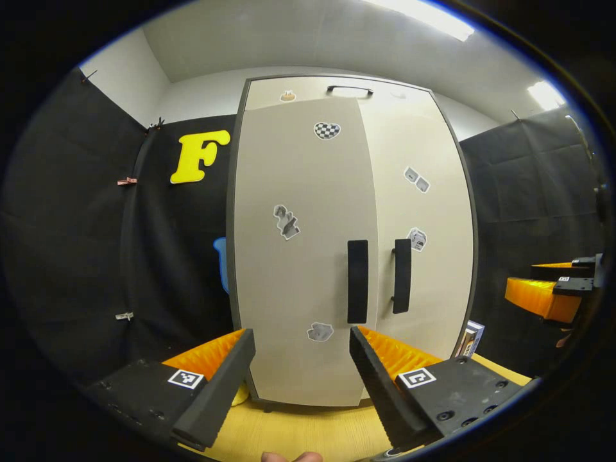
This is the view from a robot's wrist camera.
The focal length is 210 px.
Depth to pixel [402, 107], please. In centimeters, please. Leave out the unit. 37.7
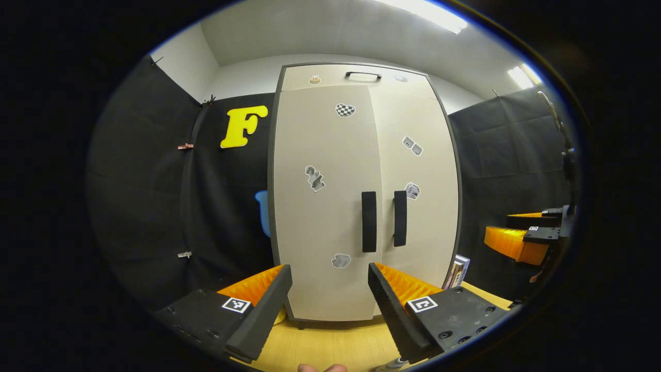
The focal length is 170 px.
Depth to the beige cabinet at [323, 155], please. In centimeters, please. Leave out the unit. 37.4
